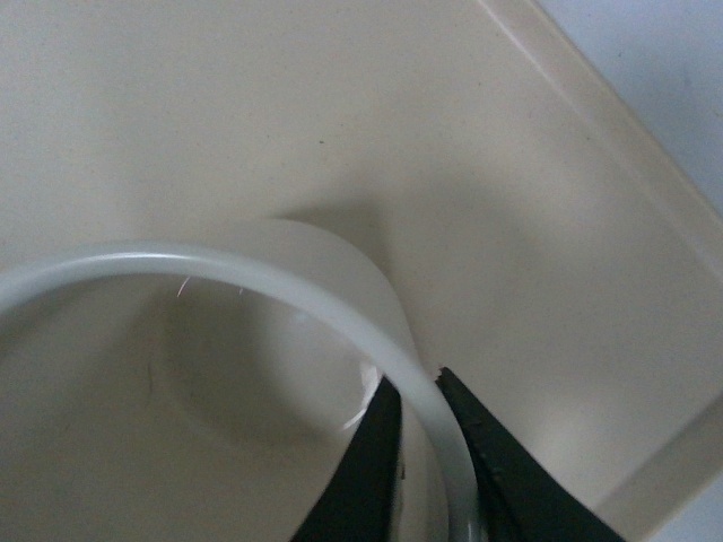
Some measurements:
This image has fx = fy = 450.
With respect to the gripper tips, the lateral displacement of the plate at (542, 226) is 6 centimeters right.
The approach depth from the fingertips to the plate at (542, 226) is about 7 centimeters.
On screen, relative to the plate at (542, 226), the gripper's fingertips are lower.
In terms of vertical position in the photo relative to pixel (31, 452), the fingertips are further up.
